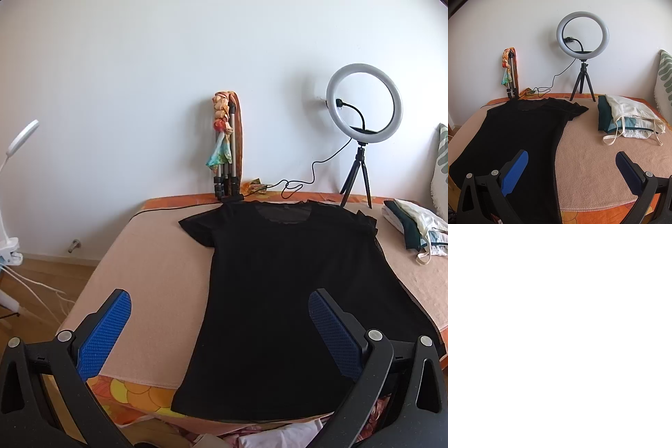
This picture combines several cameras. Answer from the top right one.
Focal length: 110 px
Q: How far from the camera would you say point <607, 69> is in millimeters? Just the number.
A: 545
Q: Does the camera see the blanket-covered bed at <604, 164> from a shorter distance than point <582, 39>? True or false?
A: true
Q: Tell me how far into the scene point <506, 144> sits, measured from the camera. In millimeters, please. Just the number.
A: 305
Q: Could you work out the distance between the blanket-covered bed at <604, 164> and point <544, 195> in millimeters? Just the number.
A: 168
Q: Along the viewing direction, how far away is point <544, 195> in millimeters? Just the number.
A: 168
Q: Tell me how far it is between point <570, 66> and point <582, 39>. In millimeters, please. Just the number.
A: 177
Q: How far is point <639, 111> from where the picture was taken in millimeters? Just the number.
A: 319
